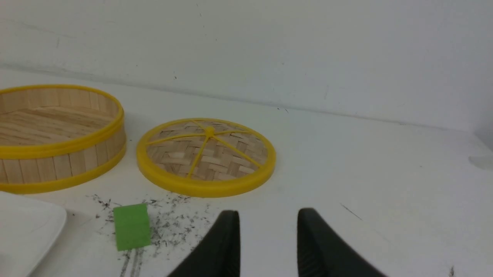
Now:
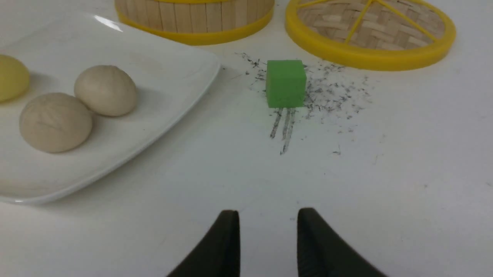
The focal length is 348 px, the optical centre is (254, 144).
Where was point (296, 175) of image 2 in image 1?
out of view
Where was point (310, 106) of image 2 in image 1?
[158, 243]
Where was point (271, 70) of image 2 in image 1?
[118, 216]
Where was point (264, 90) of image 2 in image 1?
[113, 233]
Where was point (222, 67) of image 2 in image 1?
[70, 214]
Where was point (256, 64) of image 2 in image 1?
[107, 205]
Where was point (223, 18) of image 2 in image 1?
[72, 165]
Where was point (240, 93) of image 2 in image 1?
[90, 239]
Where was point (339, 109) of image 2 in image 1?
[183, 241]
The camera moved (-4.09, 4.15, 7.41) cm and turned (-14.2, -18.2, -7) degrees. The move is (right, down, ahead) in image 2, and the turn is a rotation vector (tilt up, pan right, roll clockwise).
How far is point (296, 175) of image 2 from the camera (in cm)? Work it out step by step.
Match in image 1: out of view, so can't triangulate
Depth by eye ≈ 28.6 cm
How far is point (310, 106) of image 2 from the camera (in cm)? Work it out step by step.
Match in image 1: (158, 243)
Lens distortion: small
Without the rotation = (158, 243) rotated by (14.2, 18.2, 7) degrees = (267, 147)
Parallax in x = 267 - 310 = -43 px
Pixels from centre = 267 - 254 = 13 px
Depth = (focal length · move right - pixels from centre · move ahead) / parallax = (348 · (-4.09) - 13 · 7.41) / (-43) = (-1423.32 - 96.33) / (-43) = -1519.65 / (-43) = 35.3 cm
